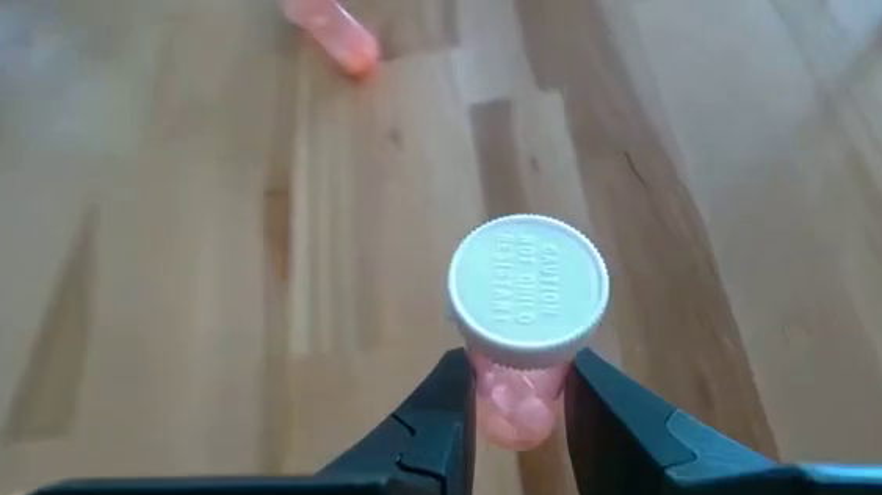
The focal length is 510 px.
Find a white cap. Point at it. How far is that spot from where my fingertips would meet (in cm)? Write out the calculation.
Where the fingertips would meet: pixel (524, 371), depth ≈ 10.9 cm
White cap: pixel (528, 282), depth ≈ 8.0 cm
Ahead = object depth − fingertip depth = 8.0 − 10.9 = -2.9 cm
Right of the fingertips ≈ -0.2 cm
Down from the fingertips ≈ -1.9 cm
Total distance = √(ahead² + right² + down²) = √((-2.9)² + (-0.2)² + (-1.9)²) = 3.5 cm
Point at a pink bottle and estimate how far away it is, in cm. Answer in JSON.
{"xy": [350, 44], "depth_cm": 25.6}
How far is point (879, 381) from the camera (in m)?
0.175
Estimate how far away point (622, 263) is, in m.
0.205
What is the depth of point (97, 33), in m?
0.306
